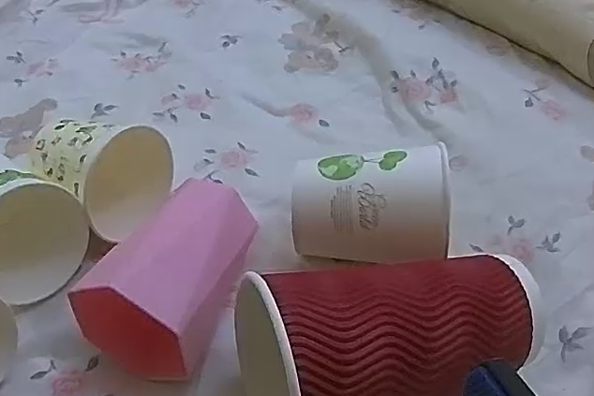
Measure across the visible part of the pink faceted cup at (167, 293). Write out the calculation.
Actual size ≈ 10.8 cm
Endpoints: (105, 356), (250, 211)
Size in the image = √((250 - 105)² + (356 - 211)²) = 205 px
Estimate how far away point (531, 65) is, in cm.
40.7
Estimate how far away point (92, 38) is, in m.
0.514
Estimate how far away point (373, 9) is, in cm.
48.3
